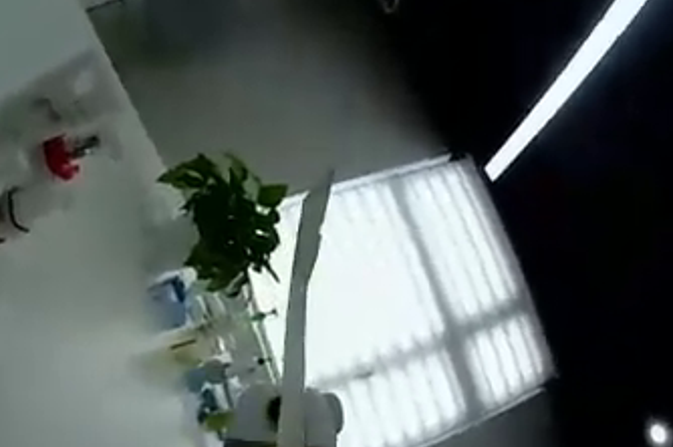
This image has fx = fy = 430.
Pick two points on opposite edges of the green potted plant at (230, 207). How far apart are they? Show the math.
Real span ~ 30.2 cm
Edges: (217, 162), (250, 270)
Span in pixels = sqrt((250 - 217)**2 + (270 - 162)**2) = 113 px
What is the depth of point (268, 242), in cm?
111.2
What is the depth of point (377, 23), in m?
3.00
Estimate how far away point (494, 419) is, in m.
2.34
